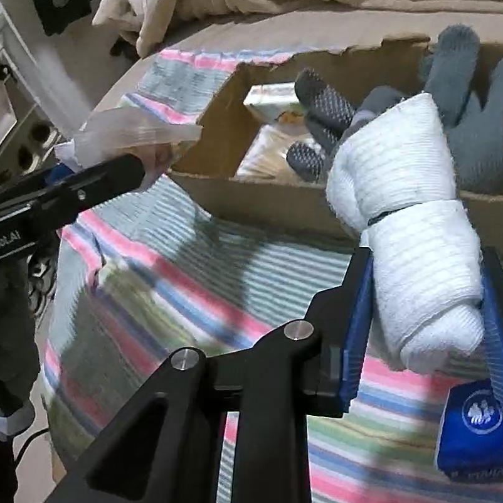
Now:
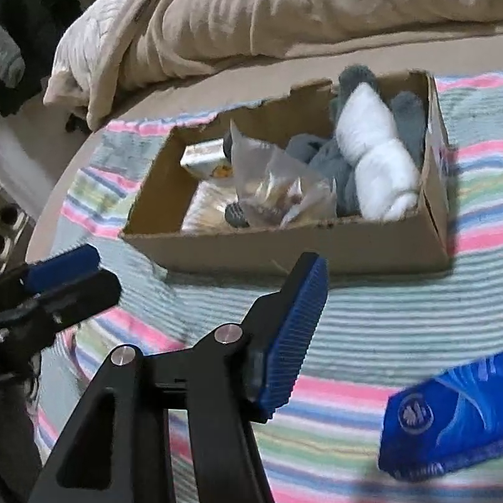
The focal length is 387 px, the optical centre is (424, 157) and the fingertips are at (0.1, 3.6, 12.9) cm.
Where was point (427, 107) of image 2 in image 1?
out of view
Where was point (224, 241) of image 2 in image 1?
[285, 193]
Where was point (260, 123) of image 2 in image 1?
[340, 71]
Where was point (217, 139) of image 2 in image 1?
[288, 82]
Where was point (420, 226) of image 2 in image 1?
out of view
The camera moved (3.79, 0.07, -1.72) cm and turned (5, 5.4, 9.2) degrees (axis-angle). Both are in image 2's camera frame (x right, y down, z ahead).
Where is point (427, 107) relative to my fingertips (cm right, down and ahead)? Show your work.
In image 1: out of view, so can't triangulate
Depth by eye ≈ 27.6 cm
Right of the camera = (x − centre x) × depth ÷ focal length = (427 − 424) × 27.6 ÷ 387 = 0.2 cm
Down from the camera = (y − centre y) × depth ÷ focal length = (107 − 157) × 27.6 ÷ 387 = -3.6 cm
Offset = (right, down, depth) − fingertips = (0.2, -3.6, 27.6) − (0.1, 3.6, 12.9) = (0.1, -7.2, 14.7) cm
If I closed now, would that point be between the fingertips? no
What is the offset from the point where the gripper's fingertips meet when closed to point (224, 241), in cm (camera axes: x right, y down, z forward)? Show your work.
In image 1: (285, 193)
Lens distortion: too large to triangulate
Depth by eye ≈ 21.3 cm
Right of the camera ≈ -12.4 cm
Down from the camera ≈ 5.2 cm
Offset = (right, down, depth) − fingertips = (-12.4, 5.2, 21.3) − (0.1, 3.6, 12.9) = (-12.5, 1.6, 8.4) cm
If I closed now, would that point be between the fingertips? no
